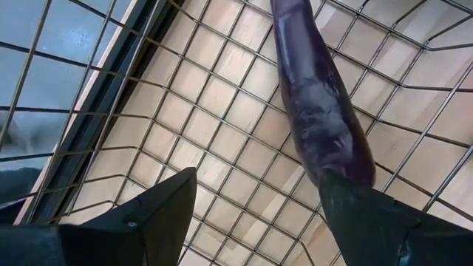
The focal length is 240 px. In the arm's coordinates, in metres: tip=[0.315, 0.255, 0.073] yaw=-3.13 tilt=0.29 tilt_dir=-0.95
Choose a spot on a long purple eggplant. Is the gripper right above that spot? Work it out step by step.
Long purple eggplant: at (318, 111)
Where the gripper would land: (269, 148)
Offset right in the image ≈ 0.030 m
Offset up in the image ≈ 0.030 m
Image right, in the arm's axes = (cos(yaw), sin(yaw)) = (cos(-3.13), sin(-3.13)) = (-1.000, -0.012)
Image up, in the arm's axes = (-sin(yaw), cos(yaw)) = (0.012, -1.000)
Move = offset right * image right + offset up * image up = 0.030 * (-1.000, -0.012) + 0.030 * (0.012, -1.000) = (-0.030, -0.030) m
Goal = tip + move = (0.315, 0.255) + (-0.030, -0.030) = (0.285, 0.225) m
Distance to move = sqrt((-0.030)^2 + (-0.030)^2) = 0.042 m
Lined up (within 0.02 m)? 0.042 >= 0.02, so no
